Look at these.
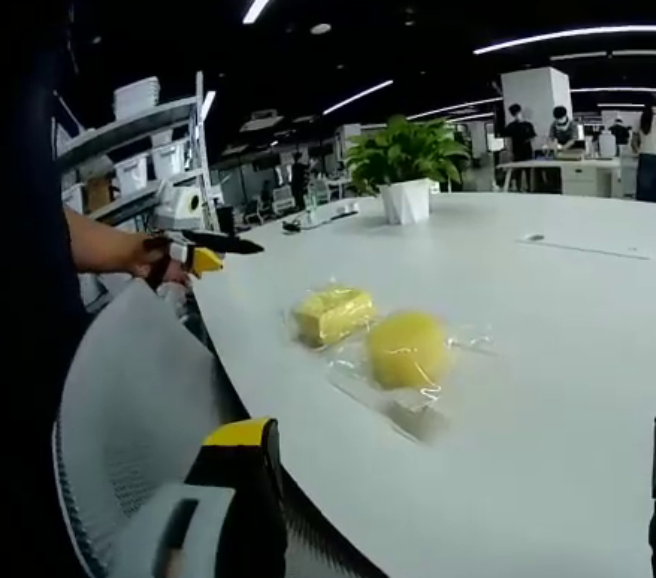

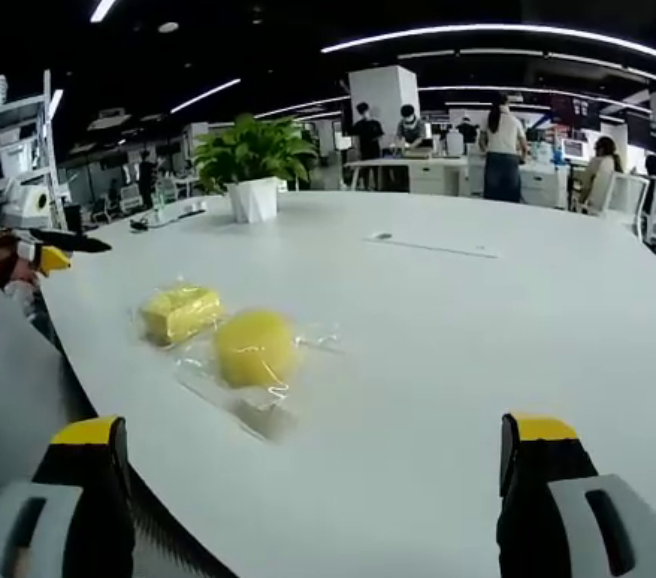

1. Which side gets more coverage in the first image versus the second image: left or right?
left
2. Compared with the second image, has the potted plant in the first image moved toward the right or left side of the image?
right
